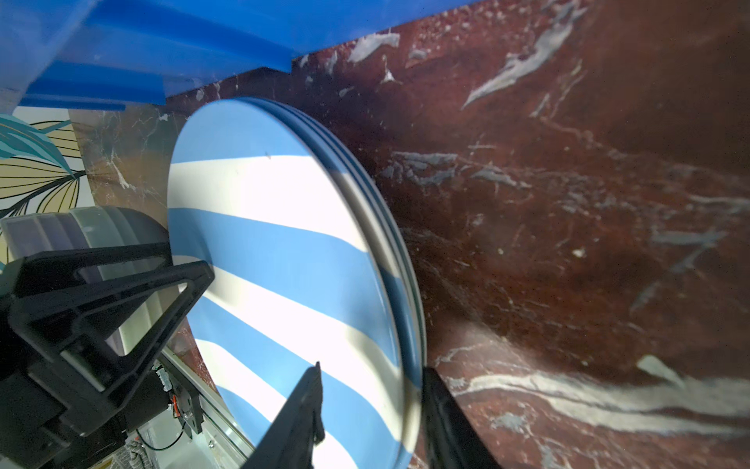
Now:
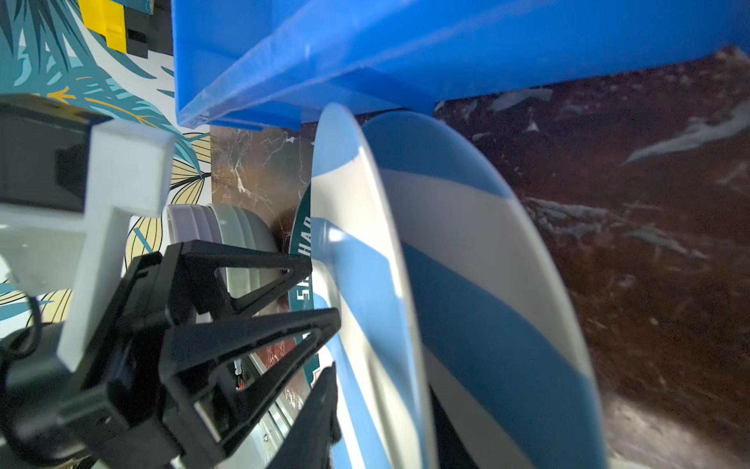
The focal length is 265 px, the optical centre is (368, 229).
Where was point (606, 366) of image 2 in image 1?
[472, 299]
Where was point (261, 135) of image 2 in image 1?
[130, 116]
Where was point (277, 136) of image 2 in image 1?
[148, 114]
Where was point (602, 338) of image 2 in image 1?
[467, 275]
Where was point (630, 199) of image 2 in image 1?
[472, 141]
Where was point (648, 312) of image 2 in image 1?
[496, 244]
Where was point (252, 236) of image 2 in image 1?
[136, 239]
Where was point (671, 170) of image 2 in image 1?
[498, 108]
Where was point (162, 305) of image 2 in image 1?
moved
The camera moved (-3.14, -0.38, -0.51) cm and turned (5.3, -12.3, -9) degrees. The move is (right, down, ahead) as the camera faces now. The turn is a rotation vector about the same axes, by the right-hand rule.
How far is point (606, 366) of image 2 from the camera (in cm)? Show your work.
Same point in image 1: (472, 299)
Lens distortion: small, but non-square pixels can throw off triangulation
Depth ≈ 10.2 cm
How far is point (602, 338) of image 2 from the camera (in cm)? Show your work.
Same point in image 1: (467, 275)
Lens distortion: small
With the camera's turn undone = (467, 275) rotated by (-5.3, 12.3, 9) degrees = (530, 329)
Disparity in x = 530 − 602 = -72 px
Pixels from centre = 530 − 368 = 162 px
Depth = (focal length × move right − pixels from centre × move ahead) ÷ disparity = (265 × (-3.14) − 162 × (-0.51)) ÷ (-72) = (-832.1 − (-82.62)) ÷ (-72) = -749.48 ÷ (-72) = 10.4 cm
